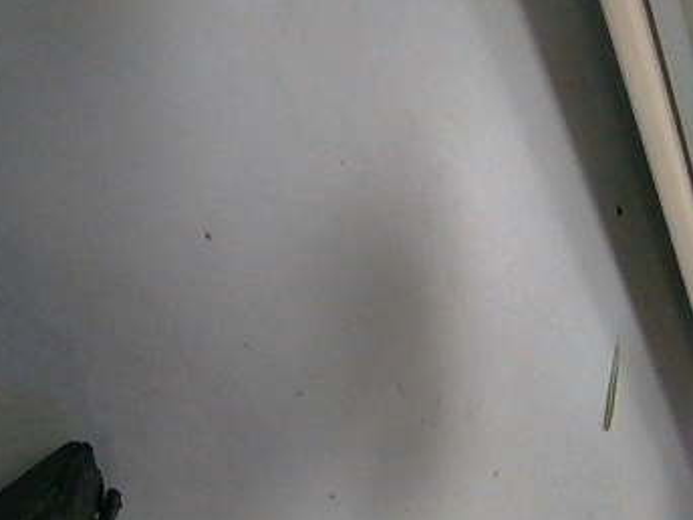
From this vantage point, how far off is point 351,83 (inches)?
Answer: ~5.5 inches
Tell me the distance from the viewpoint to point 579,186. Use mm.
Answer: ~224 millimeters
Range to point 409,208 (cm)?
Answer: ~15.5 centimeters
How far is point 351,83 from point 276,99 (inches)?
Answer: ~0.8 inches
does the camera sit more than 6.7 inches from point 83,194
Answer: no
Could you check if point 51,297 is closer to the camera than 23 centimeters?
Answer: yes
